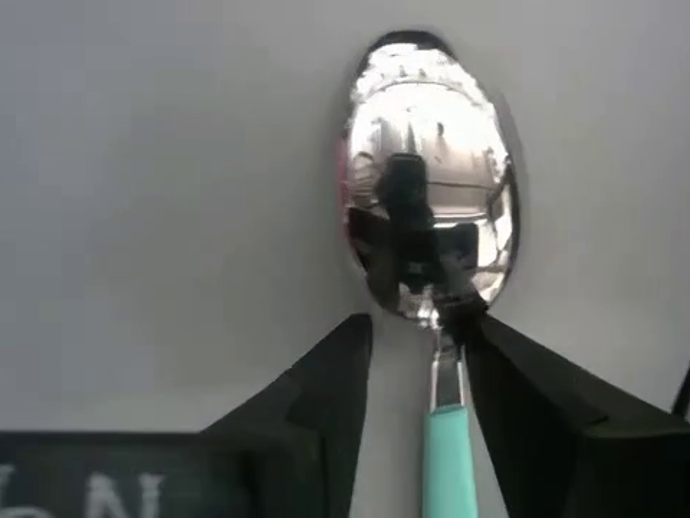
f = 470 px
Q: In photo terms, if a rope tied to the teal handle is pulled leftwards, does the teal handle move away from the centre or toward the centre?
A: toward the centre
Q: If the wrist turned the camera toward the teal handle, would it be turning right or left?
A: right
